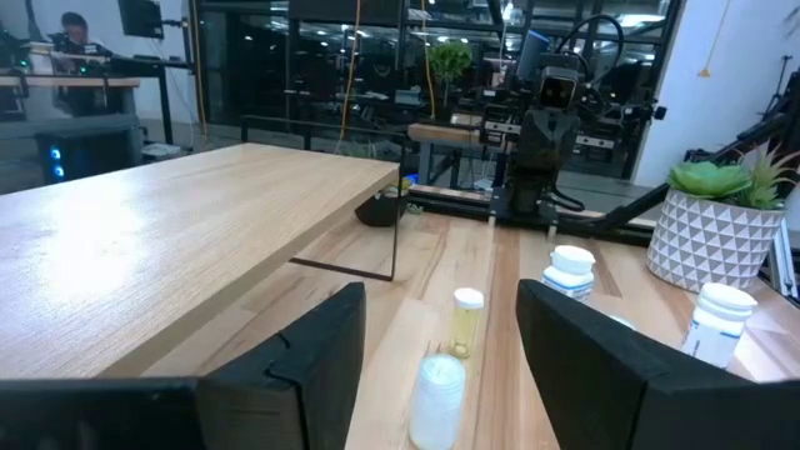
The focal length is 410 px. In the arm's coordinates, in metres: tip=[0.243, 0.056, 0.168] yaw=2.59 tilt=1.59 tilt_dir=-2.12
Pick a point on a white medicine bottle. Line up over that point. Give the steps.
White medicine bottle: pixel (568, 275)
Going straight down, the gripper lands at: (424, 415)
Gap right in the picture ≈ 0.171 m
Gap up in the picture ≈ 0.284 m
Picture right, in the arm's axes = (cos(yaw), sin(yaw)) = (cos(2.59), sin(2.59)) = (-0.852, 0.524)
Picture up, in the arm's axes = (-sin(yaw), cos(yaw)) = (-0.524, -0.852)
Move = gap right * picture right + gap up * picture up = 0.171 * (-0.852, 0.524) + 0.284 * (-0.524, -0.852) = (-0.295, -0.152) m
Goal = tip + move = (0.243, 0.056) + (-0.295, -0.152) = (-0.052, -0.096) m
Distance to move = sqrt((-0.295)^2 + (-0.152)^2) = 0.332 m
Lined up to begin with (within 0.02 m)? 0.332 >= 0.02, so no
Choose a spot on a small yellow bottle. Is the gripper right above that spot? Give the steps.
Small yellow bottle: pixel (468, 311)
Going straight down, the gripper lands at: (424, 415)
Gap right in the picture ≈ 0.059 m
Gap up in the picture ≈ 0.217 m
Picture right, in the arm's axes = (cos(yaw), sin(yaw)) = (cos(2.59), sin(2.59)) = (-0.852, 0.524)
Picture up, in the arm's axes = (-sin(yaw), cos(yaw)) = (-0.524, -0.852)
Move = gap right * picture right + gap up * picture up = 0.059 * (-0.852, 0.524) + 0.217 * (-0.524, -0.852) = (-0.164, -0.154) m
Goal = tip + move = (0.243, 0.056) + (-0.164, -0.154) = (0.079, -0.098) m
Distance to move = sqrt((-0.164)^2 + (-0.154)^2) = 0.225 m
Lined up (within 0.02 m)? 0.225 >= 0.02, so no
